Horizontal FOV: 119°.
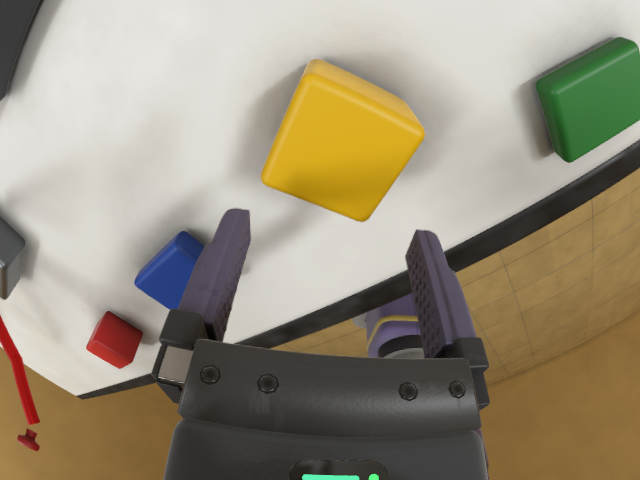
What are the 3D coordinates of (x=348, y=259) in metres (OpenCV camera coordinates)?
(0.023, 0.016, 0.247)

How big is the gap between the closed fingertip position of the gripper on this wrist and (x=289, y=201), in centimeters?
8.8

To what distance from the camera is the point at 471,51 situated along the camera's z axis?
0.444ft

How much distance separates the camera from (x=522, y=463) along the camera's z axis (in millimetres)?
1888

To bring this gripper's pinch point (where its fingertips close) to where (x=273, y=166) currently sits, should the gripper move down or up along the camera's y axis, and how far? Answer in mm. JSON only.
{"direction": "up", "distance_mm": 31}

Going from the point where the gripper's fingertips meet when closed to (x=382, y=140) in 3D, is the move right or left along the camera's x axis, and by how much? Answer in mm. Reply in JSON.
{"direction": "right", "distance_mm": 22}

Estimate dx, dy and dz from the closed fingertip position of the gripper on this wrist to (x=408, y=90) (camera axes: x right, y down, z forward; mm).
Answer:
(45, -82, 25)

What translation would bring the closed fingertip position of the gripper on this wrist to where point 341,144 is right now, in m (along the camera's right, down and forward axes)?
(0.004, -0.039, -0.001)

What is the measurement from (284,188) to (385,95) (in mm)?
69

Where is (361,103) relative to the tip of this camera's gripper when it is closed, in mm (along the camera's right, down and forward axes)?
(12, -53, -14)

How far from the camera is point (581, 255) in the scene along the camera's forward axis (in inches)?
55.01

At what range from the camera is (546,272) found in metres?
1.499

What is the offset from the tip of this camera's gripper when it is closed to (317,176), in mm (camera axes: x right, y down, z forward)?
(-6, -27, 10)

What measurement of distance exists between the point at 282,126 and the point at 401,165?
0.056 metres

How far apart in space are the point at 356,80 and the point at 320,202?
0.209 ft

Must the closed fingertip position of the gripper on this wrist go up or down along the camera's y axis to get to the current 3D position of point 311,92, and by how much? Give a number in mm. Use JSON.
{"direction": "up", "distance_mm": 56}

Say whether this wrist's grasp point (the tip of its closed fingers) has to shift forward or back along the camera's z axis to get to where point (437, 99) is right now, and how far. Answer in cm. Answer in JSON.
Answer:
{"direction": "forward", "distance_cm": 2.7}

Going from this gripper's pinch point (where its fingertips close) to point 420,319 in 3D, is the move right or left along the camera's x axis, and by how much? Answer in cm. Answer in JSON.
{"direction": "right", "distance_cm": 3.2}

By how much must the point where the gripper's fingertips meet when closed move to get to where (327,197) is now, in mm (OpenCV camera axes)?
(-1, -18, 18)

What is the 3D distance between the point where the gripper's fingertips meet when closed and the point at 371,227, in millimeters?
99
